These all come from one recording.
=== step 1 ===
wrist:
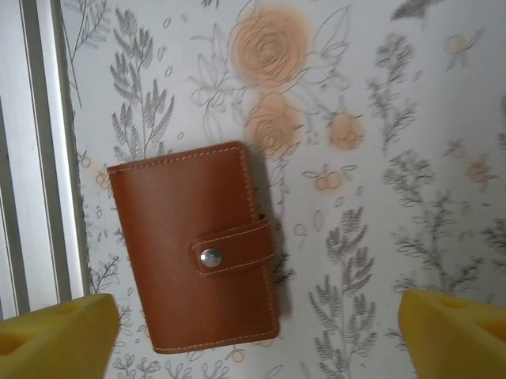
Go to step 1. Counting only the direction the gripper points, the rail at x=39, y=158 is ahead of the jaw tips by 10.1 cm.
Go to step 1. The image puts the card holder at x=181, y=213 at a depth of 15.2 cm.
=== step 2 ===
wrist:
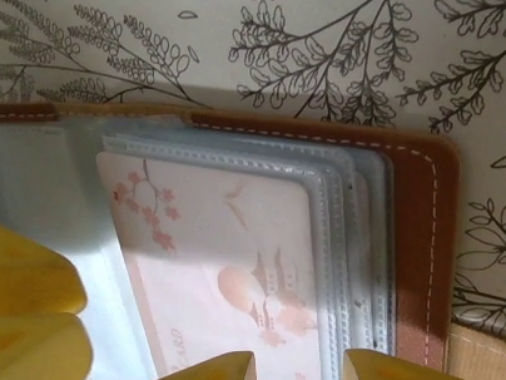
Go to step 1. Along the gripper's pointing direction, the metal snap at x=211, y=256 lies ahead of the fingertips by 5.2 cm.
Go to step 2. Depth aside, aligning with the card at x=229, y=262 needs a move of 1.5 cm to the left and 1.1 cm up.
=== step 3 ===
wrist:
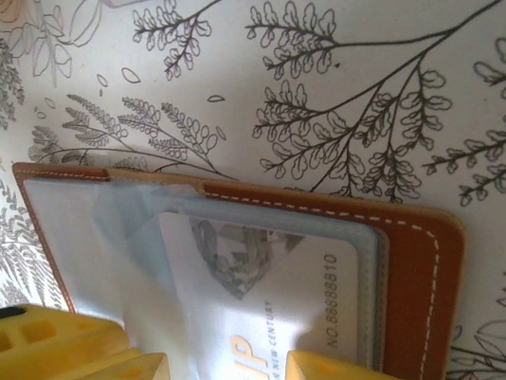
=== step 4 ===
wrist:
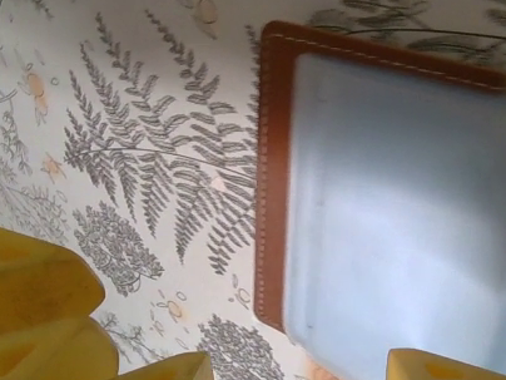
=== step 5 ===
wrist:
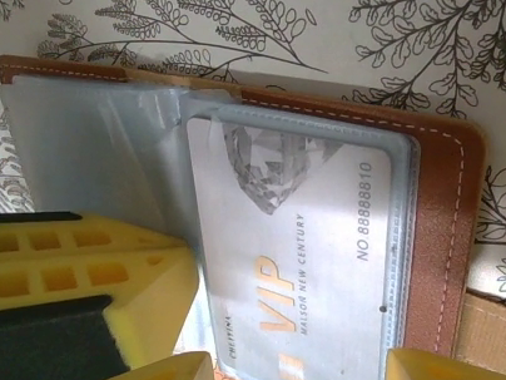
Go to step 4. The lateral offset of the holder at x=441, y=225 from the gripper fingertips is 3.2 cm to the right.
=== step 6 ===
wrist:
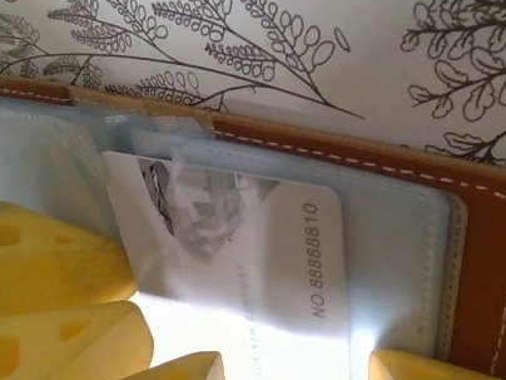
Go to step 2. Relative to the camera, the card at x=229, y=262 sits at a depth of 10.7 cm.
